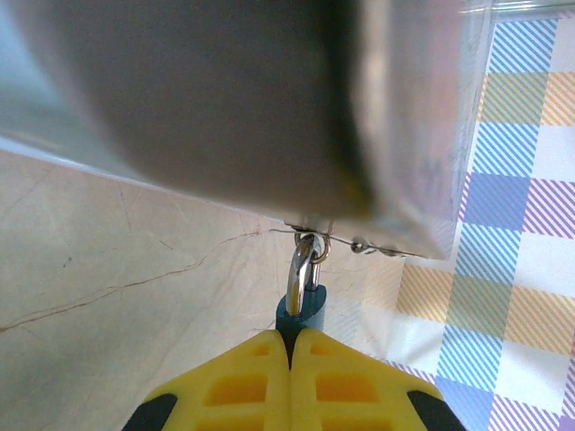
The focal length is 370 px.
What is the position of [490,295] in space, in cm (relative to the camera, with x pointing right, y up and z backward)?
(33.1, -13.1, -59.7)

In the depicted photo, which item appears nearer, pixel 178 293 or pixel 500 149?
pixel 178 293

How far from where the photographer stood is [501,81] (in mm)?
618

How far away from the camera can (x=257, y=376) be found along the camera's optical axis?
70mm

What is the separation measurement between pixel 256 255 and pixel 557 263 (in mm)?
595

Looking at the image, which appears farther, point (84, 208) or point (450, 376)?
point (450, 376)

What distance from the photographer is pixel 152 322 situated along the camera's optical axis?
107 millimetres

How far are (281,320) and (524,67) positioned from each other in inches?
27.68

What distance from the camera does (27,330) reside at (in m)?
0.075

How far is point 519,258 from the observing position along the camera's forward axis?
0.584m

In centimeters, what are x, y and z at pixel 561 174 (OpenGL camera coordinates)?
(43.0, 6.5, -57.1)

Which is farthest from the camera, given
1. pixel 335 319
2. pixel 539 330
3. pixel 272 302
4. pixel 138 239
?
pixel 539 330

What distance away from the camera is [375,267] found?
387 millimetres

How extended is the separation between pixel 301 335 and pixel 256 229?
0.238 feet

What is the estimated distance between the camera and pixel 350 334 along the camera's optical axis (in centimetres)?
33.4

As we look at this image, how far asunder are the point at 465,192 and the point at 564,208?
143mm

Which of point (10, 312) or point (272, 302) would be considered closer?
point (10, 312)

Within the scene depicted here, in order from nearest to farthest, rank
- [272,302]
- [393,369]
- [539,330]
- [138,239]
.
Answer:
[393,369] < [138,239] < [272,302] < [539,330]

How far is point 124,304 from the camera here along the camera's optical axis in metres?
0.097

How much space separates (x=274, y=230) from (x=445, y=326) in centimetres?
55.8

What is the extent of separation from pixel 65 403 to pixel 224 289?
0.063 m

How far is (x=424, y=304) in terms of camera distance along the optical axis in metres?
0.637

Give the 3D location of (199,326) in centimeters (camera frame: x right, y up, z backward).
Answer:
(-3.1, -3.9, -12.8)
